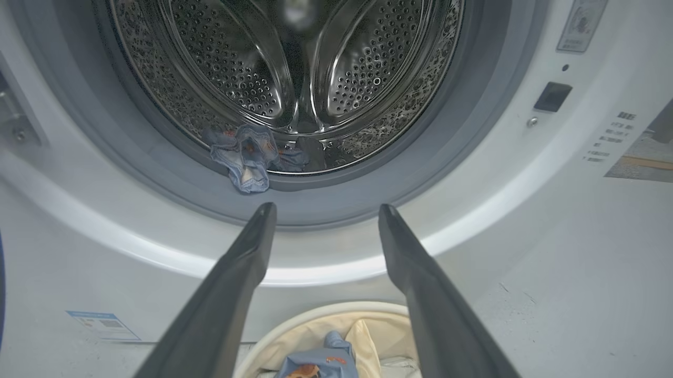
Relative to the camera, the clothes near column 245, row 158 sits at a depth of 11.6 inches.
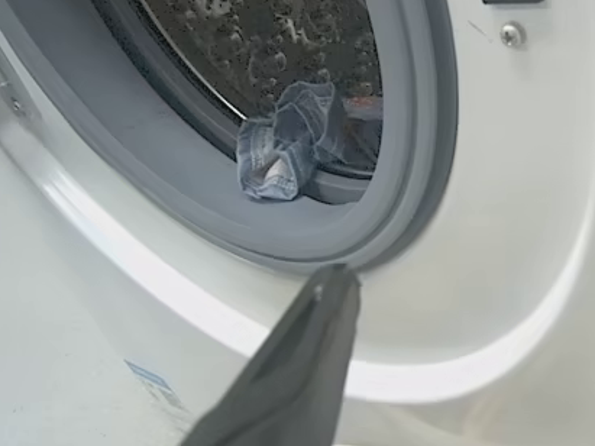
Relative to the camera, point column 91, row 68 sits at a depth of 19.1 inches.
